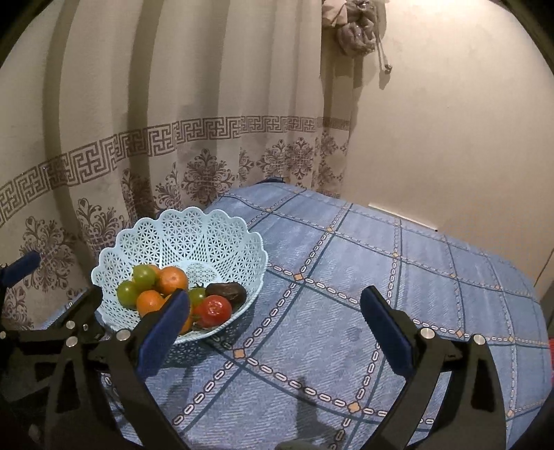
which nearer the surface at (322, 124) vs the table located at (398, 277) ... The table located at (398, 277)
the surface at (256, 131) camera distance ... 21.7 in
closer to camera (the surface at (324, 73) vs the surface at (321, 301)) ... The surface at (321, 301)
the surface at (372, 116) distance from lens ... 34.1 in
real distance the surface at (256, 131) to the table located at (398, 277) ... 19.7 in
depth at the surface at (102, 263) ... 7.8 in
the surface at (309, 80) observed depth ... 22.0 in
